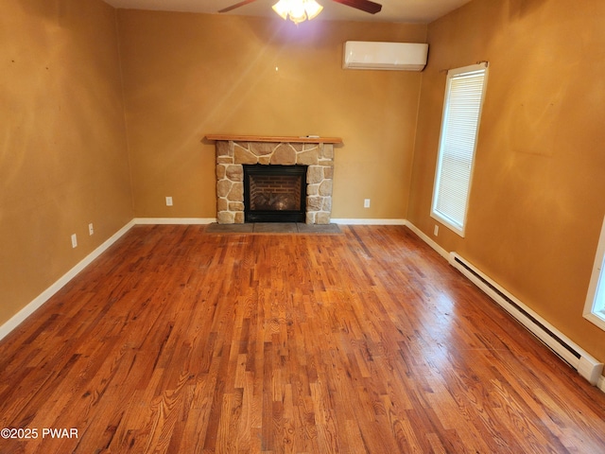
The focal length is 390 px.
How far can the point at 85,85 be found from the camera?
12.5ft

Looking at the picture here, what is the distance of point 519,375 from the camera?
7.75 feet

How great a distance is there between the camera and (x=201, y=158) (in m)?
5.10

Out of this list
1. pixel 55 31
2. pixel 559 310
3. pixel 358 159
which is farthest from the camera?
pixel 358 159

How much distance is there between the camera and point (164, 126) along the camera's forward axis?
16.2ft

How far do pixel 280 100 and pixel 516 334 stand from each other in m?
3.69

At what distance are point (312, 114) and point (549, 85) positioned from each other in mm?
2870

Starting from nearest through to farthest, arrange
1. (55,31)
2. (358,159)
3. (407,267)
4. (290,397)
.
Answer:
(290,397) < (55,31) < (407,267) < (358,159)

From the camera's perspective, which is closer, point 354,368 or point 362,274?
point 354,368

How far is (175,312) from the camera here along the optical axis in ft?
9.82

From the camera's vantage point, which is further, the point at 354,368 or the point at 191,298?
the point at 191,298

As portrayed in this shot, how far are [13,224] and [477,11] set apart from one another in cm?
422

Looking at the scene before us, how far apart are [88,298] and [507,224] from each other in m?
3.45

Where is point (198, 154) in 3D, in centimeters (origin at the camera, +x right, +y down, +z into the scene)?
(-134, -93, 508)

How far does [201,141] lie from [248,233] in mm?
1331

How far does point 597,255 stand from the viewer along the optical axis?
2299mm

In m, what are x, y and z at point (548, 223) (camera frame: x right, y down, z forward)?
(1.70, -0.02, 2.72)

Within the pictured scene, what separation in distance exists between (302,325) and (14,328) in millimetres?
1975

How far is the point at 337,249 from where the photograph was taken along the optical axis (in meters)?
4.50

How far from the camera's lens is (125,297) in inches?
127

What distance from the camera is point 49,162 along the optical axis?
3.15 meters

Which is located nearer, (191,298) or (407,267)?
(191,298)

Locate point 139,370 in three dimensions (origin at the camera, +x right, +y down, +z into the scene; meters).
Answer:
(-0.96, 0.84, 2.32)
